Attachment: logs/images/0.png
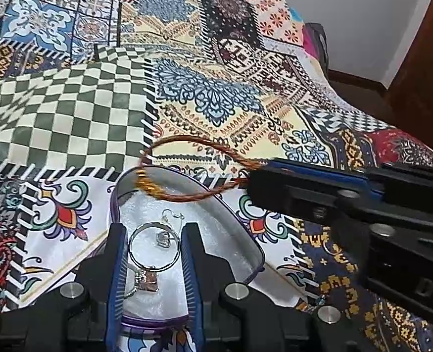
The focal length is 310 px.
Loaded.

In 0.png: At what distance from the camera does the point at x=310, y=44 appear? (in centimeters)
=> Seen from the camera, the point at x=310, y=44 lies at a depth of 76 centimetres.
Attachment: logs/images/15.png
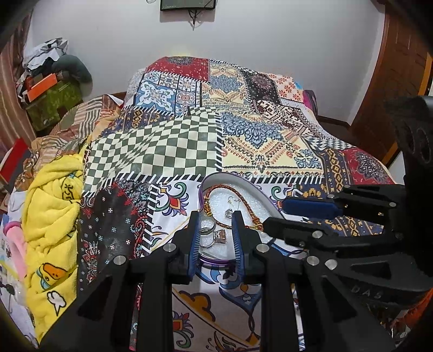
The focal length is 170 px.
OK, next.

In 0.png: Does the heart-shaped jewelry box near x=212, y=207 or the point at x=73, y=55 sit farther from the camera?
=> Ranking the heart-shaped jewelry box near x=212, y=207 and the point at x=73, y=55 by depth, the farther comes out as the point at x=73, y=55.
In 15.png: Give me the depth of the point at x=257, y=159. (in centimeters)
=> Seen from the camera, the point at x=257, y=159 lies at a depth of 23 centimetres.
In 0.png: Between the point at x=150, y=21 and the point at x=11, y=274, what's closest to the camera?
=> Between the point at x=150, y=21 and the point at x=11, y=274, the lens is nearest to the point at x=11, y=274.
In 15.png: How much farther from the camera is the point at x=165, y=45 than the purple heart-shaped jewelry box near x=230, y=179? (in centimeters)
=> Relative to the purple heart-shaped jewelry box near x=230, y=179, the point at x=165, y=45 is further back by 79 centimetres.
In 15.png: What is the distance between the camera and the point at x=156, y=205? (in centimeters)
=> Measured from the camera, the point at x=156, y=205 is 18 centimetres away.
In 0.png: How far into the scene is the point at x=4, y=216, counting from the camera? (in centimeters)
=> In camera coordinates, the point at x=4, y=216 has a depth of 16 centimetres.
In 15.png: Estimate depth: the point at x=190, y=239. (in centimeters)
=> Measured from the camera, the point at x=190, y=239 is 9 centimetres away.
